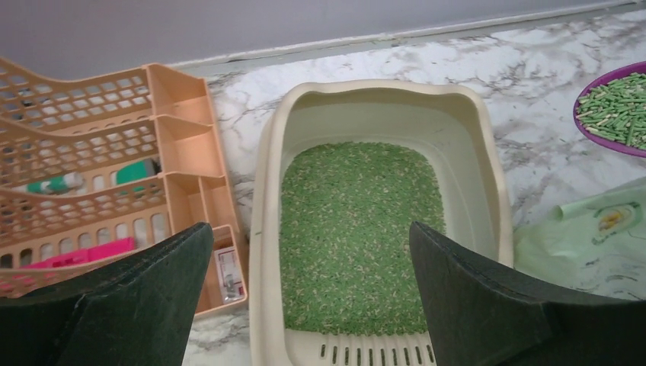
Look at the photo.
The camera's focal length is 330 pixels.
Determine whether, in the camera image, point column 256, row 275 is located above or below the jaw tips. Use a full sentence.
In the camera image, point column 256, row 275 is below the jaw tips.

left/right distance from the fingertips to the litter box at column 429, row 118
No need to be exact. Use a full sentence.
Measured left/right from the fingertips, the litter box at column 429, row 118 sits 146 millimetres to the right.

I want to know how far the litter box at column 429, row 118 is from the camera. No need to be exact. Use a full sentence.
The distance from the camera to the litter box at column 429, row 118 is 436 millimetres.

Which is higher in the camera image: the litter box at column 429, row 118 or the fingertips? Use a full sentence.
The litter box at column 429, row 118 is higher in the camera image.

